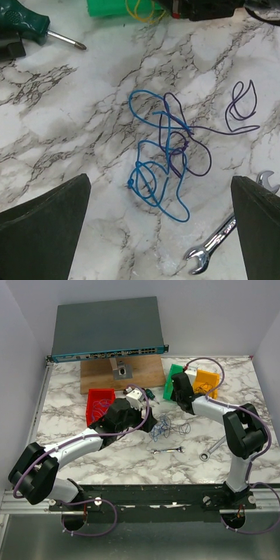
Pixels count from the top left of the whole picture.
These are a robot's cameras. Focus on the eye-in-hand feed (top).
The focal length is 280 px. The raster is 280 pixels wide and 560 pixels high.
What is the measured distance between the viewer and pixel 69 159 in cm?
27.1

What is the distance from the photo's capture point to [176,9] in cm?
20.9

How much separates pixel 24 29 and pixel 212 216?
261 mm

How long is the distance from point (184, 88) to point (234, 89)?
0.223ft

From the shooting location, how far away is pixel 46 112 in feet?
0.917

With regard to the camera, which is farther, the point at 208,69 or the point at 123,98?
the point at 208,69

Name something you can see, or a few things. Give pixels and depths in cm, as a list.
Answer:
- small wrench [217, 240]: 27.6 cm
- marble counter [53, 118]: 27.9 cm

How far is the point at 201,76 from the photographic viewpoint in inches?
12.99

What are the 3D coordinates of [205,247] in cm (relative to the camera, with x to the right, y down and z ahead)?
(6.7, 11.0, 27.3)

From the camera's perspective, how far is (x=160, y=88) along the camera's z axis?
0.313 metres

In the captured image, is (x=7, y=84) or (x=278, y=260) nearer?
(x=278, y=260)

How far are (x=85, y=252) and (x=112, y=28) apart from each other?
0.238m

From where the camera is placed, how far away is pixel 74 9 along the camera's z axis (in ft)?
1.038

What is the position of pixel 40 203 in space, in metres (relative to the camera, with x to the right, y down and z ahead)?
(-0.035, 0.023, 0.103)

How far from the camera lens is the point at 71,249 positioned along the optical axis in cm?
12.3

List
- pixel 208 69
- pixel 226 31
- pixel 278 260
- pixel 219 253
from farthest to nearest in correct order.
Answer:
pixel 226 31
pixel 208 69
pixel 219 253
pixel 278 260

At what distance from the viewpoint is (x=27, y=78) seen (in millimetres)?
285

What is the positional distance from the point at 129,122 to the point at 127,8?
0.120m
